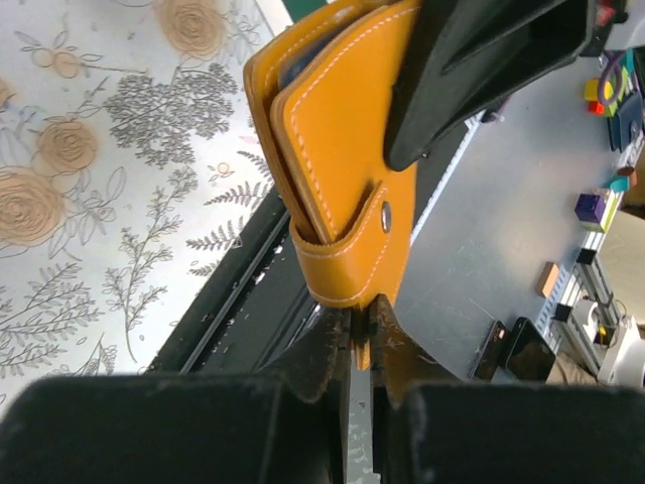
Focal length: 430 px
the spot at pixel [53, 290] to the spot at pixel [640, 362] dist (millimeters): 972
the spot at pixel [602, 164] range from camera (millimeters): 701
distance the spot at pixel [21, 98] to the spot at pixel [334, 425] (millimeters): 256
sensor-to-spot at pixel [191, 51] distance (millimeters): 283
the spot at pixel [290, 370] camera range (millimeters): 81
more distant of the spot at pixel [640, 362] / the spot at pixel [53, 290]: spot at pixel [640, 362]
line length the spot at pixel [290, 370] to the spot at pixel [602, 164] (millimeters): 805
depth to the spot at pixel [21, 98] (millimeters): 238
